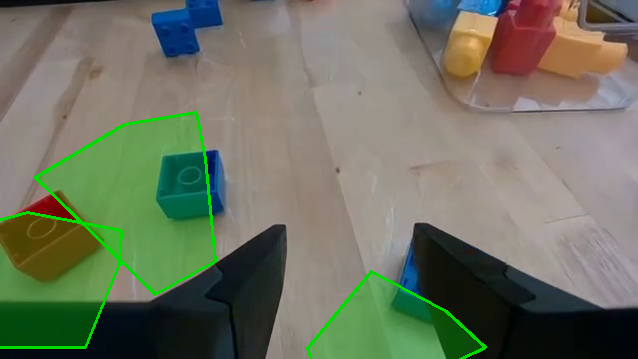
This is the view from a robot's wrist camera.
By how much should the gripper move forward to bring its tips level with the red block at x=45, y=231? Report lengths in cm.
5 centimeters

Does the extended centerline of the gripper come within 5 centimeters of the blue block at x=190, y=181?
no

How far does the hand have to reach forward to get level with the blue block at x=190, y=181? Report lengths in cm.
8 centimeters

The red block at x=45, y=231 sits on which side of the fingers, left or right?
left

